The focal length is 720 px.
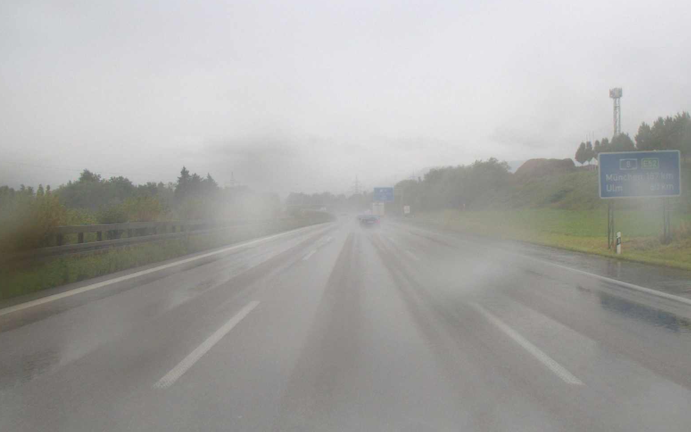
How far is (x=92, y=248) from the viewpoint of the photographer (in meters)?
17.9

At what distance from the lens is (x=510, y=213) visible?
32227 mm

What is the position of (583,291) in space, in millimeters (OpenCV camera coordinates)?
(10462, 3146, 31323)

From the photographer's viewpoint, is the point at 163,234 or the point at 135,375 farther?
the point at 163,234

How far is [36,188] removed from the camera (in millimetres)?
16285

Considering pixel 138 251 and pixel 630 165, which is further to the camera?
pixel 630 165

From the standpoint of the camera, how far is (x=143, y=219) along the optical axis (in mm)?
23974

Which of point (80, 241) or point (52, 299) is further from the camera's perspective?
point (80, 241)

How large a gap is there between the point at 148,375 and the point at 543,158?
27393mm

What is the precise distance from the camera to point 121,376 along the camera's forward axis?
6768 mm

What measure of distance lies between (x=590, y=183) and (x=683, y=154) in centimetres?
405

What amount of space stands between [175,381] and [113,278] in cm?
1045

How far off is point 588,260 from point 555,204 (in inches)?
108

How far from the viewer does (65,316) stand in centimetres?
1058

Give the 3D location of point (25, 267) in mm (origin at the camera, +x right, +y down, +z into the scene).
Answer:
(-6414, 993, 14715)

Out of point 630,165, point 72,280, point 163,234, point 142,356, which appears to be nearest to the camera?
point 142,356

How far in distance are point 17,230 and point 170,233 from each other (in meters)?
13.2

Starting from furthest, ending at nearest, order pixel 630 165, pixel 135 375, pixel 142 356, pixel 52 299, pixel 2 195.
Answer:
pixel 630 165, pixel 2 195, pixel 52 299, pixel 142 356, pixel 135 375

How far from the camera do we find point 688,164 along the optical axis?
3051cm

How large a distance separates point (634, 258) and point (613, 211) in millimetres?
3690

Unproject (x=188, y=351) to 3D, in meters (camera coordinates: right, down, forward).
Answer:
(-1.71, 1.39, 7.89)

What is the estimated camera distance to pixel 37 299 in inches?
503

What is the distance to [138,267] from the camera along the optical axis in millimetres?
20451
